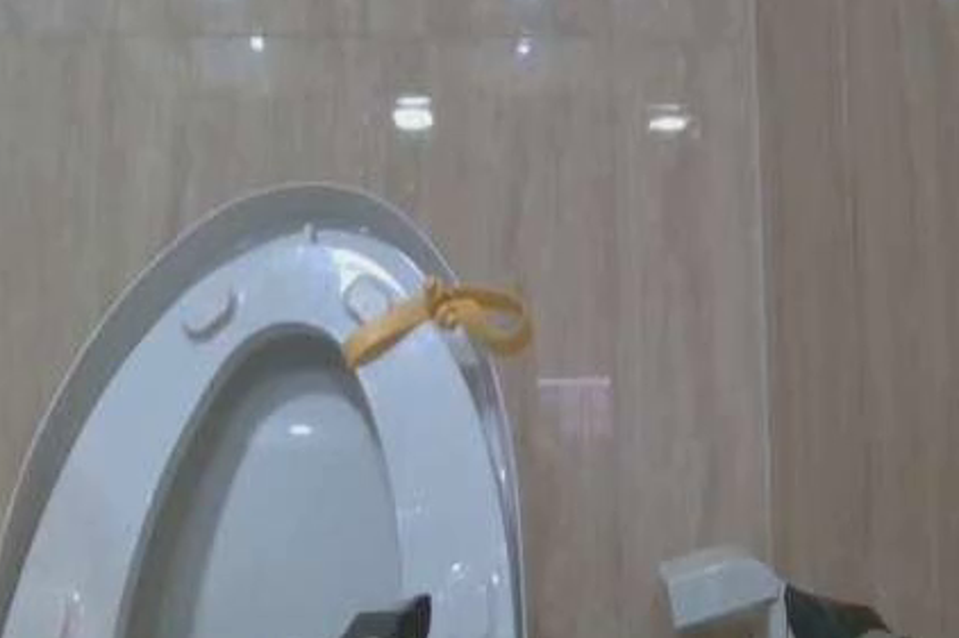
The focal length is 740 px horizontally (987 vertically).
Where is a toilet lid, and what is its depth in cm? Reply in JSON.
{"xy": [226, 493], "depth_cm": 60.5}
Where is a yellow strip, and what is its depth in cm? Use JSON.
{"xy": [494, 321], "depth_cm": 62.1}
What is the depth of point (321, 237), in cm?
66.1
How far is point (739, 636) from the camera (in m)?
0.900
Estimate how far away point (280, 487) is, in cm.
60.8
